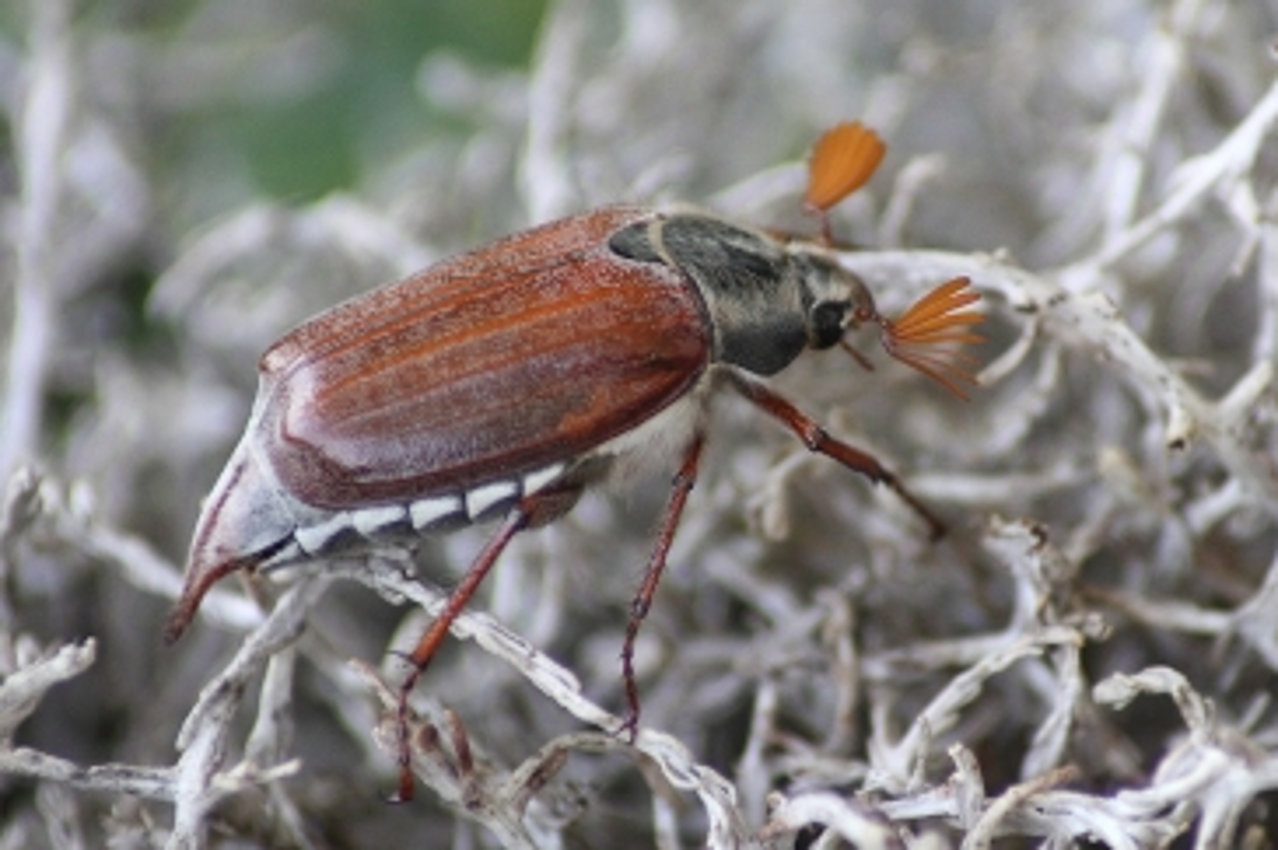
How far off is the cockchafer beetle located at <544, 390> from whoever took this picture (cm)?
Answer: 7.5 centimetres from the camera.
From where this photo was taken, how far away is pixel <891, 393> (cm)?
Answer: I'd say 8.7 centimetres.
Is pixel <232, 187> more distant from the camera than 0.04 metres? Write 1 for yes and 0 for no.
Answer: 1
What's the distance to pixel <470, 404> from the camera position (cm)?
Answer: Approximately 7.4 centimetres.
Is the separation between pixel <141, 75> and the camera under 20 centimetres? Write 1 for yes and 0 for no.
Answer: 1
